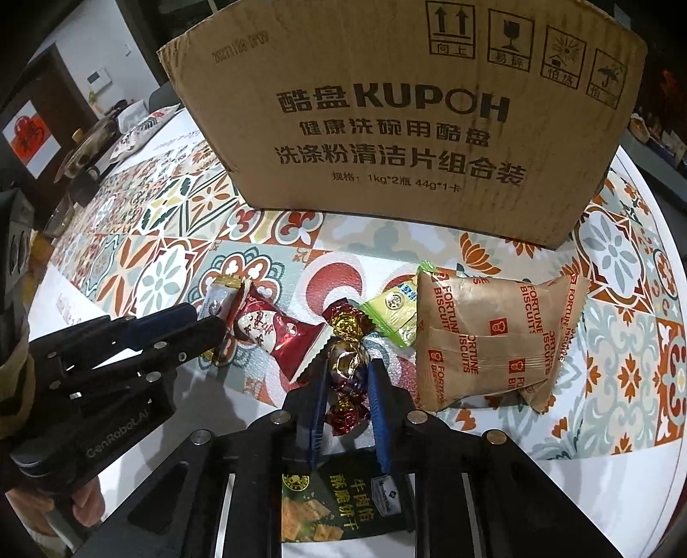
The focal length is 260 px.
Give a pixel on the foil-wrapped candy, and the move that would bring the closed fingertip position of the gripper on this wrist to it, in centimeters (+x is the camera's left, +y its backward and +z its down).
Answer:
(346, 361), offset (0.2, 1.5, -0.8)

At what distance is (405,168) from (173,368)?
0.151 meters

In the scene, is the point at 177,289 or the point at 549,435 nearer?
the point at 549,435

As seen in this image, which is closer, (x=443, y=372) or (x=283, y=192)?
(x=443, y=372)

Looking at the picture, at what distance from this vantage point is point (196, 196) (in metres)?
0.236

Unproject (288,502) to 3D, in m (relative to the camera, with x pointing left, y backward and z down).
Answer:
(0.028, -0.095, 0.098)

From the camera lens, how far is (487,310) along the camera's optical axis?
0.289 ft

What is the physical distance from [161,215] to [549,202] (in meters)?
0.353

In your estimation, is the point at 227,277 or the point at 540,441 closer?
the point at 540,441

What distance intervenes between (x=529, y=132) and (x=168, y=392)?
182 mm

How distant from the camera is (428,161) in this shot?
0.373 ft

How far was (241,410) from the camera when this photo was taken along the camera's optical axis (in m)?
0.131

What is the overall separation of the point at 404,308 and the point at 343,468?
3.20 inches

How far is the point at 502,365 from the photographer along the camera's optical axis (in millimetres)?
86

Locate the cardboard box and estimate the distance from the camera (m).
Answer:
(412,115), 0.092 m

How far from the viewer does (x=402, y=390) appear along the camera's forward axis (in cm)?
9.3

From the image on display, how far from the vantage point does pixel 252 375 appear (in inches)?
5.48

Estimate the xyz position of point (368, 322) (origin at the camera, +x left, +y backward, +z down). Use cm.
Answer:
(-1.1, -13.4, 1.4)

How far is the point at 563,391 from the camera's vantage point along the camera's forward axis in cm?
10.0
